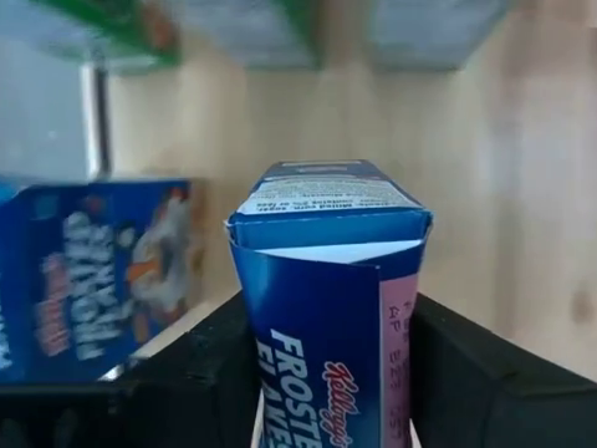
Less than 10 centimeters from the camera: is that where the spot at pixel <527, 141> is?
No
Tell me the distance from the viewpoint to the spot at pixel <475, 219>. In centimeters, please.
Close to 23.8 centimeters.
In the actual world, the spot at pixel <270, 113> is how far from the spot at pixel <83, 295> in centimeters?
They're about 12.6 centimeters apart.
Between the spot at pixel <37, 98> and the spot at pixel <83, 295>, which is nearer the lens?
That would be the spot at pixel <83, 295>.
From where this photo was taken, how far away is the spot at pixel <270, 113> in centimeters?
The spot at pixel <270, 113> sits about 21.1 centimeters away.
Order the spot at pixel <66, 194> and the spot at pixel <490, 152> by distance to the camera: which is closest?
The spot at pixel <66, 194> is the nearer one.
Measure how far the spot at pixel <475, 219> and the spot at pixel <490, 152> are from each other. In centimeters, please.
Roughly 3.9 centimeters in a straight line.
